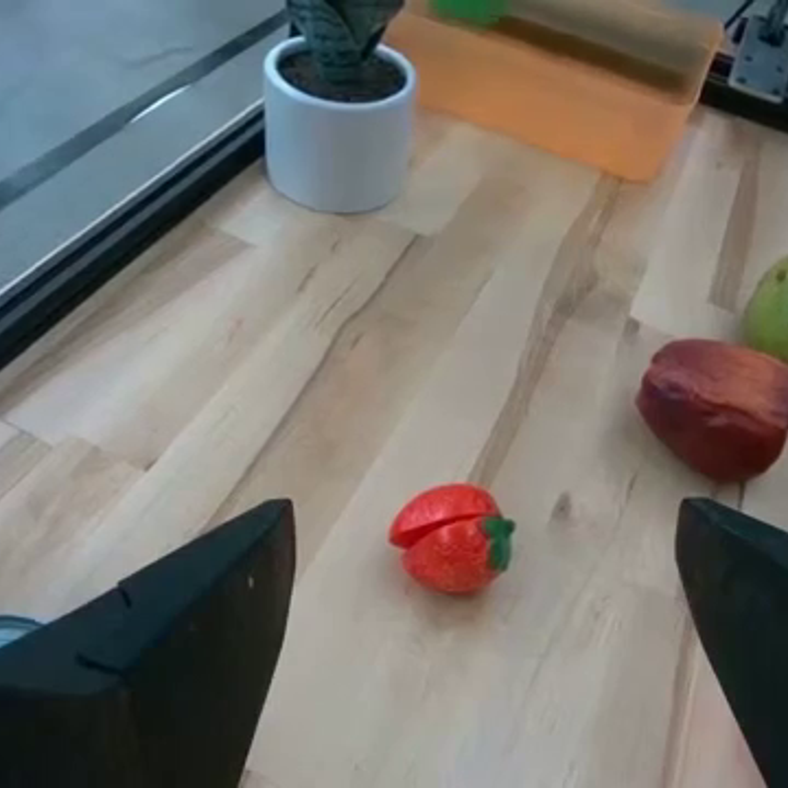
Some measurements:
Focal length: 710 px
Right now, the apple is 0.259 m from the gripper tips.
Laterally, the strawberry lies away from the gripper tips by 0.002 m to the left.
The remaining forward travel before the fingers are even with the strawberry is 0.152 m.
